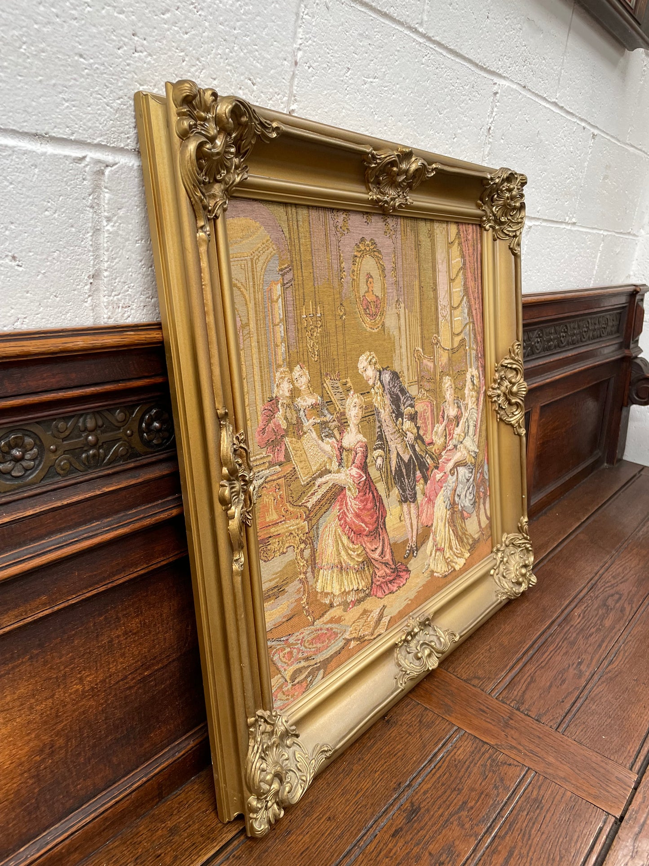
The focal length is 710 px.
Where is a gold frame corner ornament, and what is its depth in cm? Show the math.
Position in the image: (214, 144)
Opposite edges: (208, 235), (216, 93)
Size in the image = √((216 − 208)² + (235 − 93)²) = 142 px
Actual size ≈ 12.1 cm
Depth = focal length × actual size ÷ size in the image = 710 × 12.1 ÷ 142 = 60.5 cm
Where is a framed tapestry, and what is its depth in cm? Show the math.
Position in the image: (333, 418)
Opposite edges: (302, 792), (323, 127)
Size in the image = √((323 − 302)² + (792 − 127)²) = 665 px
Actual size ≈ 70.7 cm
Depth = focal length × actual size ÷ size in the image = 710 × 70.7 ÷ 665 = 75.5 cm
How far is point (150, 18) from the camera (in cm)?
60.8
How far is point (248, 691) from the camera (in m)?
0.681
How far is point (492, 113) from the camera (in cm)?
101.2
